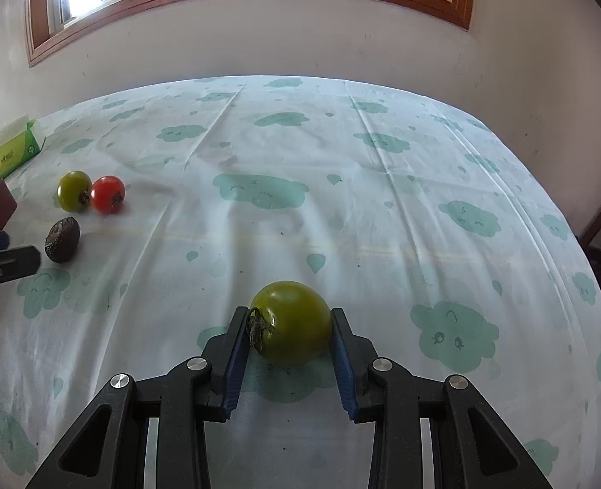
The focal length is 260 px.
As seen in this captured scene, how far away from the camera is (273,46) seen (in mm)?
548

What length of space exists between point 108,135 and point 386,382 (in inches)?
15.87

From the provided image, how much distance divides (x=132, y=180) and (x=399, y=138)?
0.961 ft

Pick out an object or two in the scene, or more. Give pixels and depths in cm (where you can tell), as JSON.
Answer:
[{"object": "red tomato", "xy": [108, 194], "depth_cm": 15.7}, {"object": "dark fruit", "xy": [62, 240]}, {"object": "green tomato", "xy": [74, 191], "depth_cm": 15.3}]

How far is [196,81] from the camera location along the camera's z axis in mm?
419

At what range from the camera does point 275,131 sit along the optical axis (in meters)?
0.263

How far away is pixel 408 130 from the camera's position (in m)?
0.304

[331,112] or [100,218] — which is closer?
[100,218]

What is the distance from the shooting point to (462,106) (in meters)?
0.620

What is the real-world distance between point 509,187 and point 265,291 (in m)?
0.327

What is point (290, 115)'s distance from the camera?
0.973 feet

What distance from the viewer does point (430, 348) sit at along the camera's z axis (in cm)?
12.2

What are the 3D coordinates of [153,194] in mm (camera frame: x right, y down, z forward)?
(-118, -40, 185)

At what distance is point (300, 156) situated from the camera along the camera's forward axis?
230mm

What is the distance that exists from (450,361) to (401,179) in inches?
6.39

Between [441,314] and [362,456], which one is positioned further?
[441,314]

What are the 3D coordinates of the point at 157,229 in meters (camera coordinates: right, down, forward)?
(-0.099, -0.011, 0.162)

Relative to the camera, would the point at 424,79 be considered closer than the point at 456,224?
No
